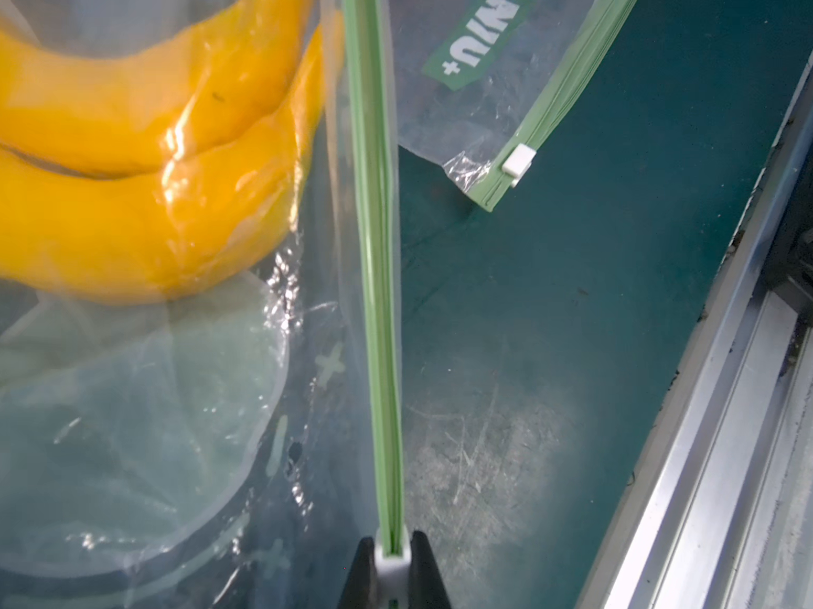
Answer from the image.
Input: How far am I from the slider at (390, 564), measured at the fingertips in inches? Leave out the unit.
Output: 0.5
